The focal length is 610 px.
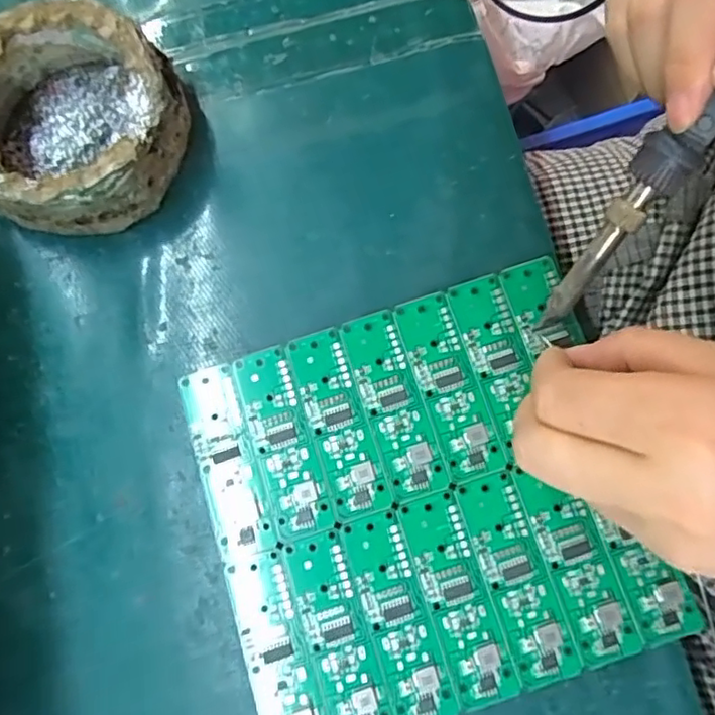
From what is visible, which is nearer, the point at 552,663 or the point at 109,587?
the point at 552,663

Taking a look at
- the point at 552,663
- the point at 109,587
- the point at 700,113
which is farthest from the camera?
the point at 109,587

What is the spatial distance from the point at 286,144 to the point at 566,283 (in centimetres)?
12.9

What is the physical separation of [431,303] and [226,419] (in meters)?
0.09

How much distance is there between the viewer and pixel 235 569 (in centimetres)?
22.7

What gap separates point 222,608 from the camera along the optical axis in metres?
0.24

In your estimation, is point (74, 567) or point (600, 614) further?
point (74, 567)

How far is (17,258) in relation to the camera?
25.7cm

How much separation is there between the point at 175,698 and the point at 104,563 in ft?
0.18

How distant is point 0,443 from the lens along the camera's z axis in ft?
0.82

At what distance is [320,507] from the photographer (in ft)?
0.75

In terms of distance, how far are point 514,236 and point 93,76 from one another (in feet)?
0.64

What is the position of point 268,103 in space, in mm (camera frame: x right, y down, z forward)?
(-39, -111, 257)

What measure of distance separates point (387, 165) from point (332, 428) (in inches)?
4.38

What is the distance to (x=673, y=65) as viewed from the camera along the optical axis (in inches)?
6.70

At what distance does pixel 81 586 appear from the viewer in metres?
0.24

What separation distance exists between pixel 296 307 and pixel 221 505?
0.08 metres

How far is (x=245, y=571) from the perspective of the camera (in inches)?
8.93

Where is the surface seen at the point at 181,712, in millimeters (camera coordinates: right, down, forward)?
(-62, 124, 232)

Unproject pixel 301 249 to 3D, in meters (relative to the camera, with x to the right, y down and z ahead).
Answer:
(-0.023, -0.045, 0.251)

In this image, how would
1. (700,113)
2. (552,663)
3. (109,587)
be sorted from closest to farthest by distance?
(700,113), (552,663), (109,587)

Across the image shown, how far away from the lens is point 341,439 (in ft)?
0.76

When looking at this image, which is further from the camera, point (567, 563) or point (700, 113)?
point (567, 563)
